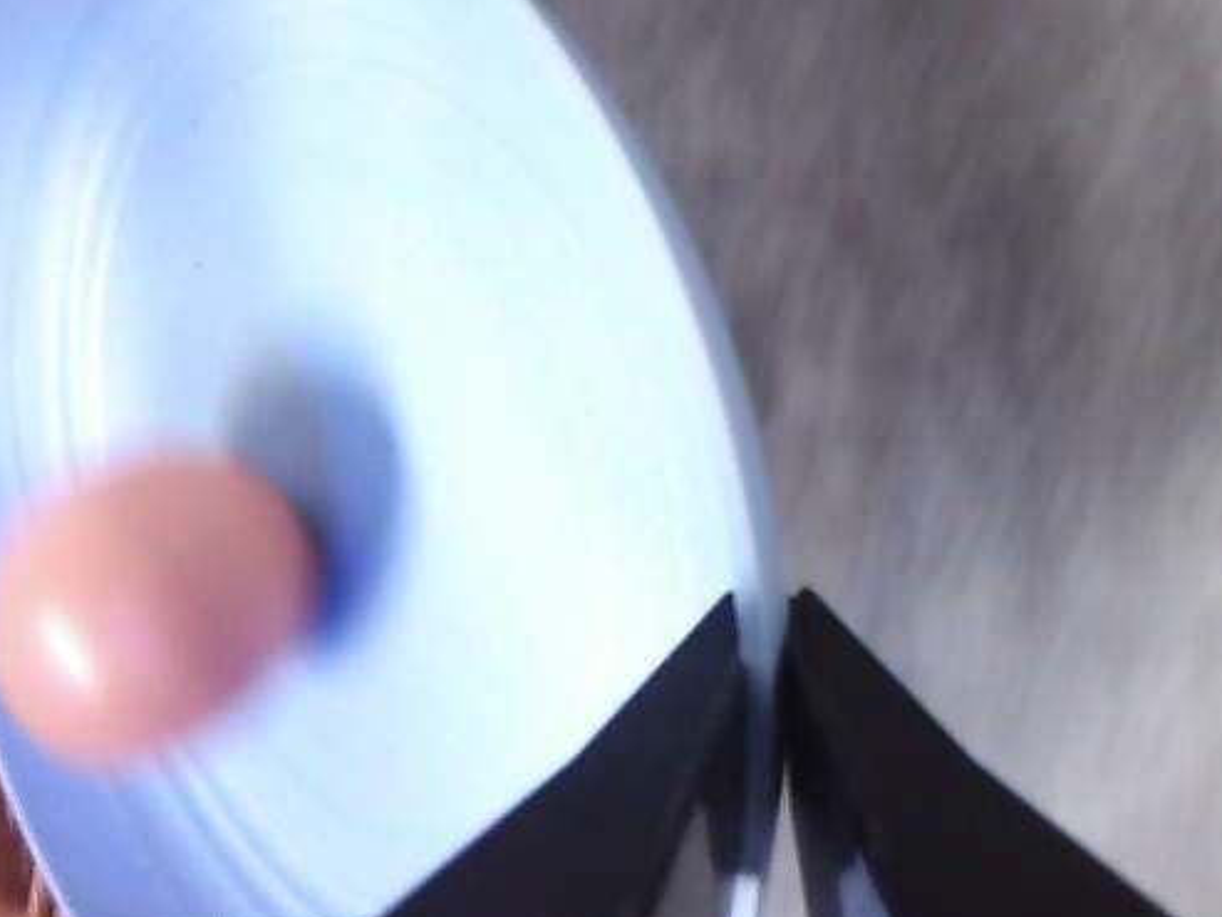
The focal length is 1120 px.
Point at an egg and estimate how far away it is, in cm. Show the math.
Position in the image: (140, 598)
Endpoints: (69, 491), (219, 706)
Size in the image = √((219 - 69)² + (706 - 491)²) = 262 px
Actual size ≈ 4.0 cm
Distance from the camera = focal length · actual size / size in the image = 1120 · 4.0 / 262 = 17.1 cm
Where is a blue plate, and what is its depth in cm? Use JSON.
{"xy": [306, 206], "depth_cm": 17.1}
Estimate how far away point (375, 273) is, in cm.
16.6
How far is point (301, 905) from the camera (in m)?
0.181
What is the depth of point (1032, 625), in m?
0.173
